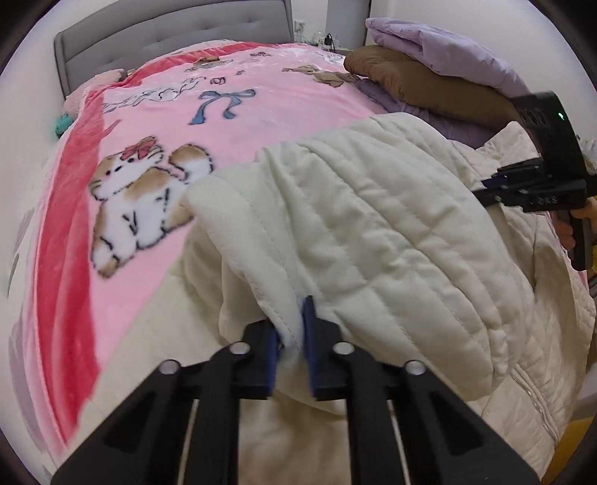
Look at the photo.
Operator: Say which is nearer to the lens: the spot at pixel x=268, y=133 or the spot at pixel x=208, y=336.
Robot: Should be the spot at pixel x=208, y=336.
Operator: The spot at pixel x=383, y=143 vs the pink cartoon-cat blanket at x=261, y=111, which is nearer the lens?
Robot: The spot at pixel x=383, y=143, I think.
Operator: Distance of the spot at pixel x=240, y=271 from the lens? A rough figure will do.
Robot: 10 cm, roughly.
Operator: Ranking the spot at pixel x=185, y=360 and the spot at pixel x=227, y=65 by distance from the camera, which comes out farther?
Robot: The spot at pixel x=227, y=65, it's more distant.
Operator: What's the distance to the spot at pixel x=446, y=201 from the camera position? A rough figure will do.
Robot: I'd say 11 cm.
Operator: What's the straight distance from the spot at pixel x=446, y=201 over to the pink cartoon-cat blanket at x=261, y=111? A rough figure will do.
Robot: I get 34 cm.
